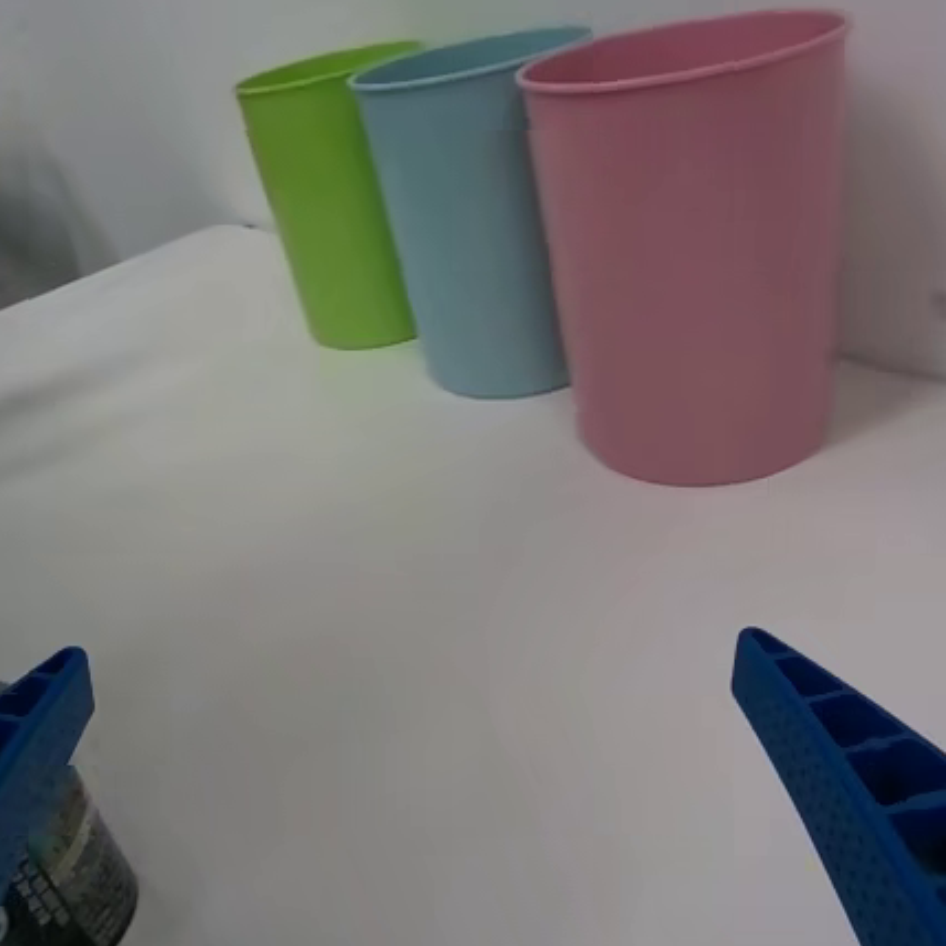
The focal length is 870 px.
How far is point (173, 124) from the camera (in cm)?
123.5
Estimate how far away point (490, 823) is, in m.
0.33
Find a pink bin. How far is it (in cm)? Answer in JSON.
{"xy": [693, 215], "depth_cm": 40.4}
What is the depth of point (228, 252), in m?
1.09
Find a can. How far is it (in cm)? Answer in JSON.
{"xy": [73, 894], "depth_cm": 29.5}
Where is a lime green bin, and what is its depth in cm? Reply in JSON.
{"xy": [312, 151], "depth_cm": 65.5}
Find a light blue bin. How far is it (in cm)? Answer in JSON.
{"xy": [450, 159], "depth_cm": 53.1}
